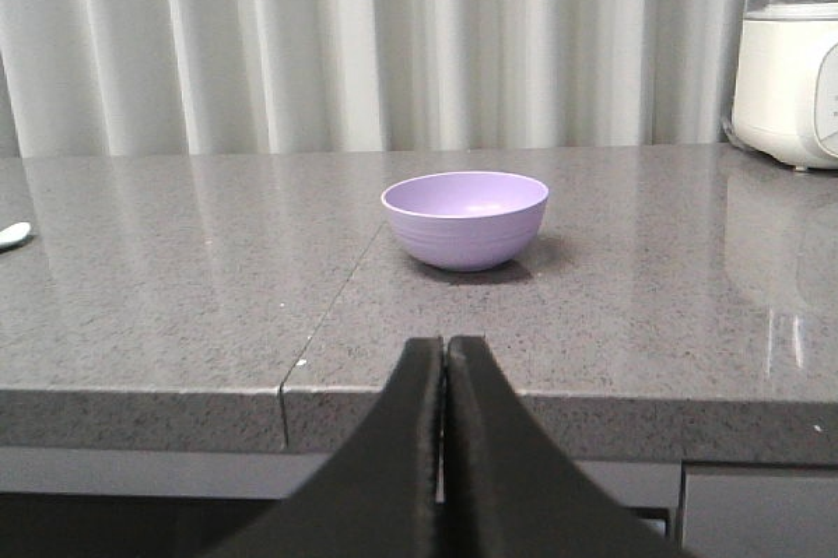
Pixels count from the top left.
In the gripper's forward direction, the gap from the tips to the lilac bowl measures 353mm.
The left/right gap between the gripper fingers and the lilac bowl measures 14mm right.
